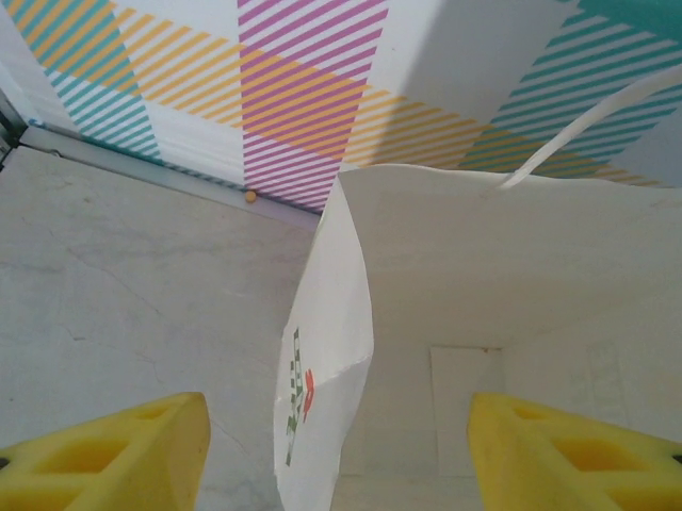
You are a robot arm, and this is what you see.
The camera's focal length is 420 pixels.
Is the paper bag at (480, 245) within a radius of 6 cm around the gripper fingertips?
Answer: No.
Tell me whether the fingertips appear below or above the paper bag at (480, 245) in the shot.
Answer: Below.
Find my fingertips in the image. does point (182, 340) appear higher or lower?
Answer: Higher.
